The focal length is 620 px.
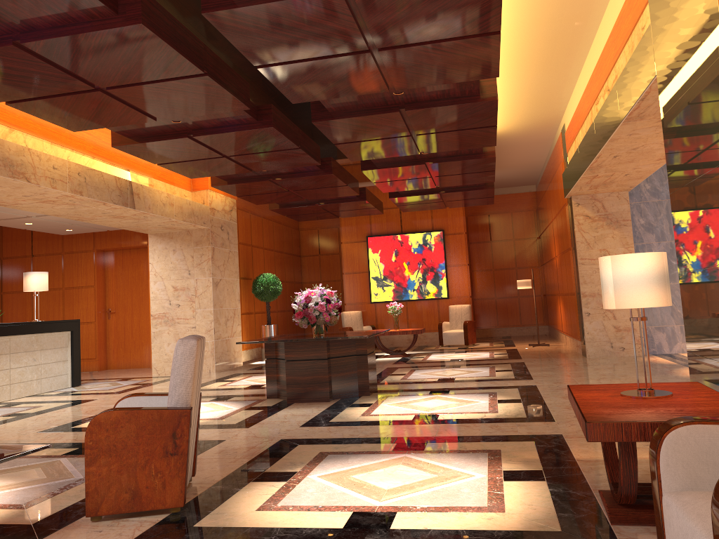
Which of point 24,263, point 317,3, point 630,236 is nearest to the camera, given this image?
point 317,3

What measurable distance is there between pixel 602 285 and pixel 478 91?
13.3 feet

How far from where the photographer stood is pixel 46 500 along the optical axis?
3.86m

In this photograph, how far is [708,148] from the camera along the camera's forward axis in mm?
3865

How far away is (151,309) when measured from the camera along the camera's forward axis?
39.5 feet

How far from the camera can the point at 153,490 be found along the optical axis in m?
3.42

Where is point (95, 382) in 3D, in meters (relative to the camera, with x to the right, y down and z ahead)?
(-4.74, 2.48, 11.15)

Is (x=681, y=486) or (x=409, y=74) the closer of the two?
(x=681, y=486)

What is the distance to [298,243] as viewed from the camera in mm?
18600

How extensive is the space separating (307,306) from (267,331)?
6294 millimetres

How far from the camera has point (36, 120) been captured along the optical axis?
7938 mm

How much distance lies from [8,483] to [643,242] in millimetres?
9602

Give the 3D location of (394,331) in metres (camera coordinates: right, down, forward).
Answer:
(0.72, 1.77, 12.67)

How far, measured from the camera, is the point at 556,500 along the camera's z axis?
330 cm

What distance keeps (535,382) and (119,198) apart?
20.6ft

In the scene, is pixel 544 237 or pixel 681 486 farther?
pixel 544 237

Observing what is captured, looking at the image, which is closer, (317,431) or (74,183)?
(317,431)

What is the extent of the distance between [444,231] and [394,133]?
783cm

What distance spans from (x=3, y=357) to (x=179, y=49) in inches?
251

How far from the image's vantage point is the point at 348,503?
3.45 m

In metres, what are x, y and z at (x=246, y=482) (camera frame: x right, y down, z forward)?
(-0.73, 1.53, 4.01)

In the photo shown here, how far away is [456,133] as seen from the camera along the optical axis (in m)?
8.25

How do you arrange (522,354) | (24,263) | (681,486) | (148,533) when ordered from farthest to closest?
1. (24,263)
2. (522,354)
3. (148,533)
4. (681,486)
